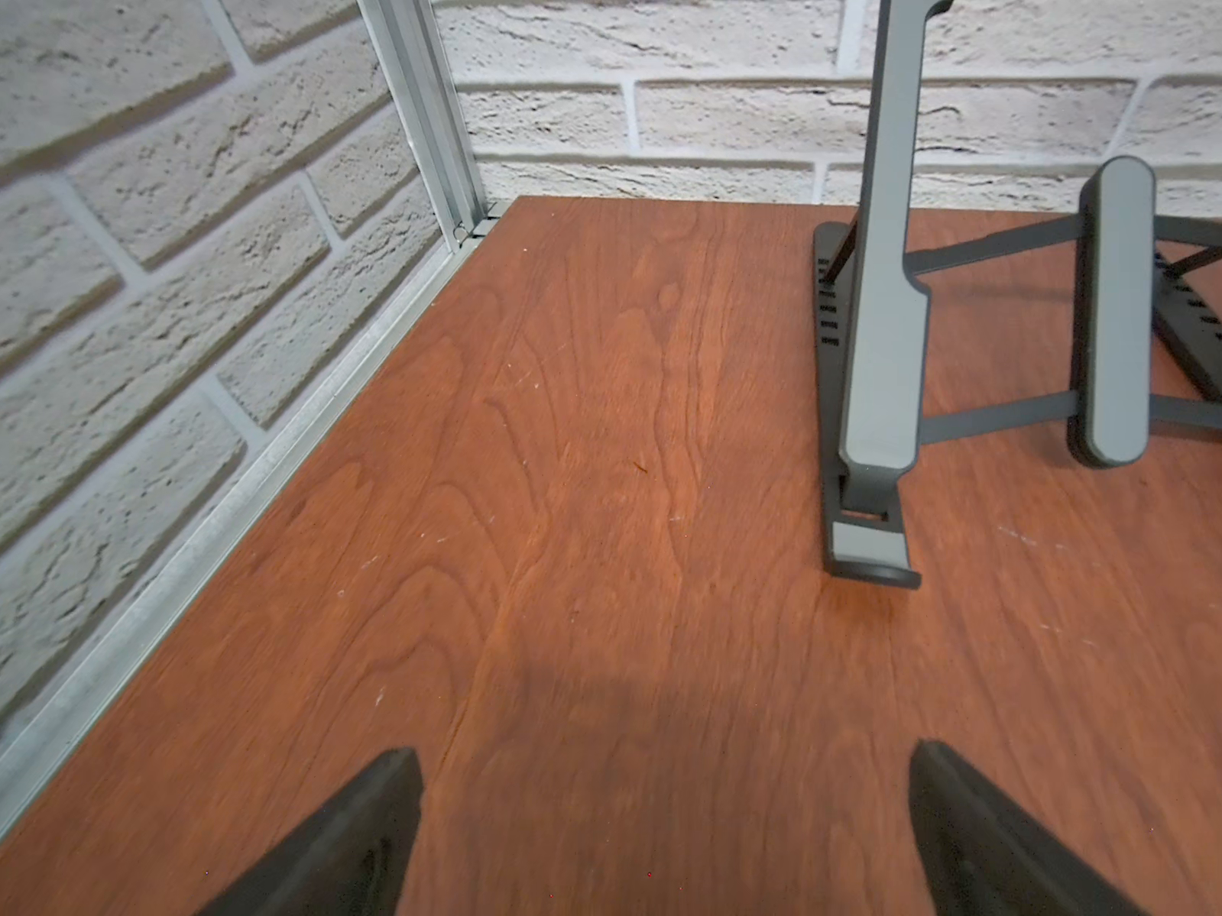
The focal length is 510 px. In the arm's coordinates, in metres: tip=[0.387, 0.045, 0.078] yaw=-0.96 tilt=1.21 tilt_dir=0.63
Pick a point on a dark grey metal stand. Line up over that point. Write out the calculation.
Dark grey metal stand: pixel (874, 347)
Going straight down, the gripper lands at: (683, 836)
Gap right in the image: about 0.078 m
Gap up in the image: about 0.138 m
Image right, in the arm's axes = (cos(yaw), sin(yaw)) = (cos(-0.96), sin(-0.96)) = (0.574, -0.819)
Image up, in the arm's axes = (-sin(yaw), cos(yaw)) = (0.819, 0.574)
Move = gap right * image right + gap up * image up = 0.078 * (0.574, -0.819) + 0.138 * (0.819, 0.574) = (0.158, 0.015) m
Target = tip + move = (0.387, 0.045) + (0.158, 0.015) = (0.545, 0.060) m
Distance to move = sqrt(0.158^2 + 0.015^2) = 0.159 m
Lined up to begin with (within 0.02 m)? 0.159 >= 0.02, so no
